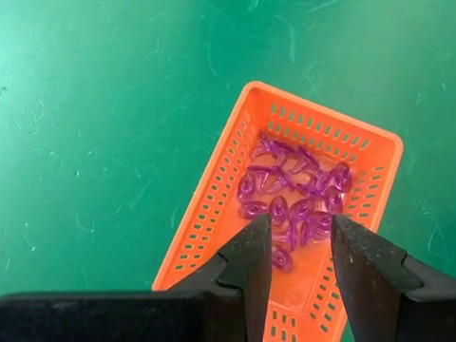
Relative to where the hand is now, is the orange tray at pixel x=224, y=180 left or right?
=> Left.
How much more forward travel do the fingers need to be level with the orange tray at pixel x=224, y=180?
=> 0.111 m.
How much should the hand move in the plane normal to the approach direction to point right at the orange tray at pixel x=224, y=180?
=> 0.046 m to the left, 0.026 m down.
